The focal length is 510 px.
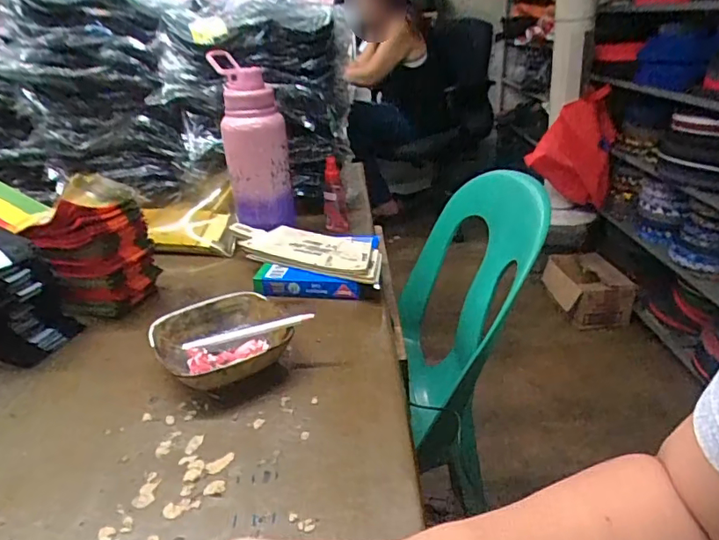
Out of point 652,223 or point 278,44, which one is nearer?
point 278,44

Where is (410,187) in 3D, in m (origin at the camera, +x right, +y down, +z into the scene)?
(0.272, -0.435, 2.721)

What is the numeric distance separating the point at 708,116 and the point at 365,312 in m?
1.16

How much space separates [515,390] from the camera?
61.70 inches

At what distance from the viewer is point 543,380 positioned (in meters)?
1.61

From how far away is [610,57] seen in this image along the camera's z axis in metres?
1.73

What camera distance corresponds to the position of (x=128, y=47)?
785 mm

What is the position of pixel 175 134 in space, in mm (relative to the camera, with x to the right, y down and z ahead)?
(-318, -234, 887)

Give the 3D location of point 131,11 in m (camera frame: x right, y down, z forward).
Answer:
(-0.354, -0.400, 0.799)

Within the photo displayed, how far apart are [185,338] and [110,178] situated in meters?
0.52

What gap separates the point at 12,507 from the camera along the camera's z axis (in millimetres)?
388

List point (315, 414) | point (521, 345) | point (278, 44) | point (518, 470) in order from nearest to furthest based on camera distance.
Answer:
point (315, 414) → point (278, 44) → point (518, 470) → point (521, 345)

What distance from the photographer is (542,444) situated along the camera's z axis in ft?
4.48

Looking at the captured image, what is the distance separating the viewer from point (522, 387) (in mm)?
1581

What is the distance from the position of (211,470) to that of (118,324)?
295mm

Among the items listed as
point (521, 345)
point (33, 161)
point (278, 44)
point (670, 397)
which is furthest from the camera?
point (521, 345)

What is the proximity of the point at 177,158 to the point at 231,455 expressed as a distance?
0.61m

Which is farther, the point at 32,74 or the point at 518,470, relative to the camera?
the point at 518,470

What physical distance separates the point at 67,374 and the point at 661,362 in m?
1.66

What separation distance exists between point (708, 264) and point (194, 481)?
1.50 meters

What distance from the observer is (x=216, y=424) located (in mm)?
462

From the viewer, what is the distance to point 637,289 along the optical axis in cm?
173.2

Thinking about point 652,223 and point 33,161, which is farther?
point 652,223
